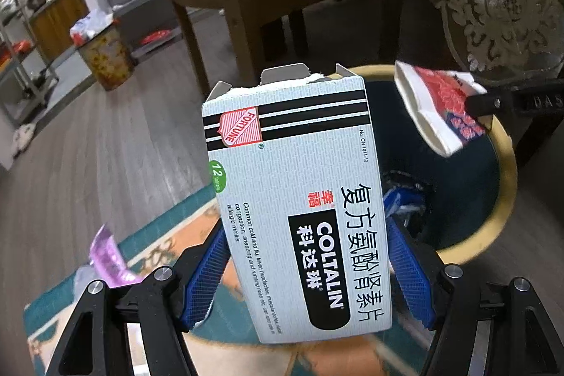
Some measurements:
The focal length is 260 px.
Which sits closer to the camera, the white Coltalin medicine box at [294, 167] or the trash bin at [106, 54], in this frame?
Options: the white Coltalin medicine box | the trash bin
the white Coltalin medicine box
Wider than 10 centimeters? I mean the white Coltalin medicine box at [294, 167].
Options: No | Yes
No
